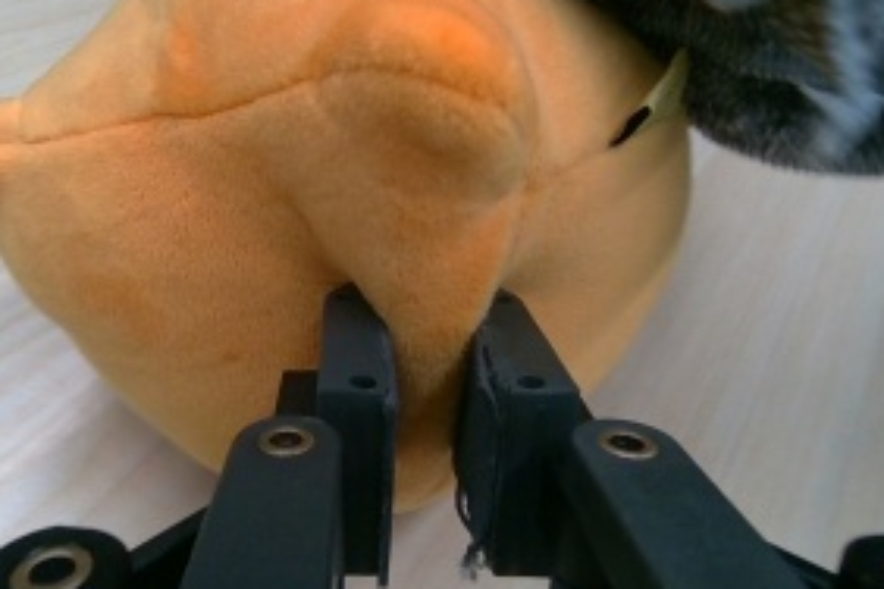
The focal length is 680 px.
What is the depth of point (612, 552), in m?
0.060
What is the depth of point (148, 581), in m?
0.065
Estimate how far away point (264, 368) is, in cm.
10.8
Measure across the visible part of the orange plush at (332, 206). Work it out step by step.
Physical size ≈ 10.6 cm
Edge pixels: (108, 378), (591, 9)
Size in pixels = sqrt((591 - 108)^2 + (378 - 9)^2) = 608 px
